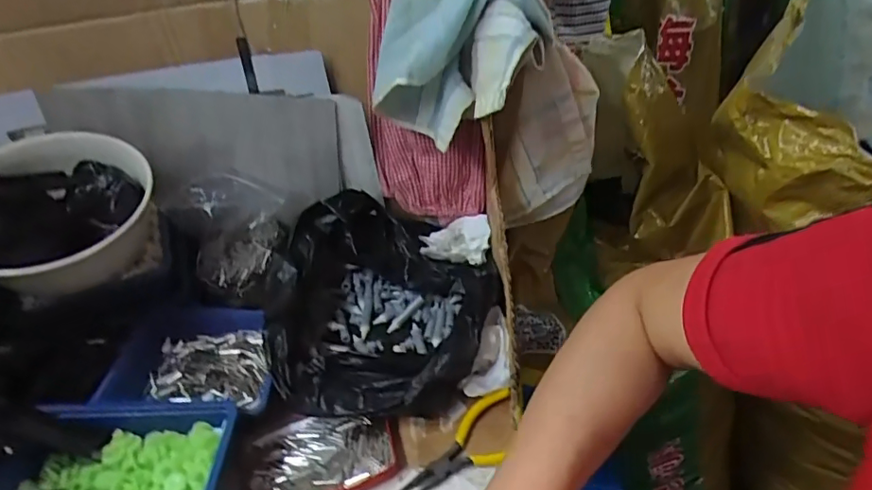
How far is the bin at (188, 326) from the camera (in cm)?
49.6
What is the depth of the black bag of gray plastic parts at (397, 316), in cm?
53.6
